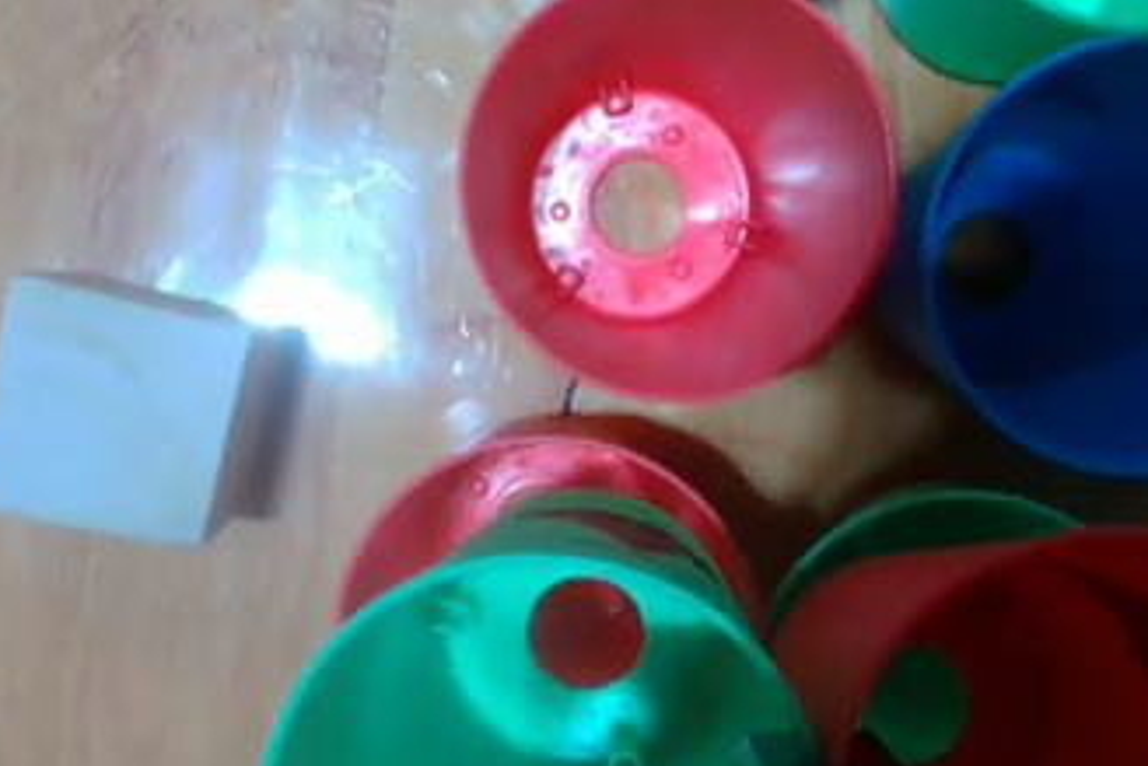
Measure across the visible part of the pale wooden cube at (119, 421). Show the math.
Physical size ≈ 4.9 cm
Endpoints: (95, 529), (150, 290)
Size in pixels = sqrt((150 - 95)^2 + (529 - 290)^2) = 245 px
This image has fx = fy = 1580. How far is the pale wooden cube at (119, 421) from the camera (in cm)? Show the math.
Depth = focal length * physical size / size in pixels = 1580 * 4.9 / 245 = 31.6 cm
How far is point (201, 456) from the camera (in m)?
0.317
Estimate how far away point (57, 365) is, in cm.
31.5
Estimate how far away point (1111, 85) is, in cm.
29.9
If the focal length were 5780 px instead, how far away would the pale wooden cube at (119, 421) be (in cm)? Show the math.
Depth = focal length * physical size / size in pixels = 5780 * 4.9 / 245 = 115.6 cm
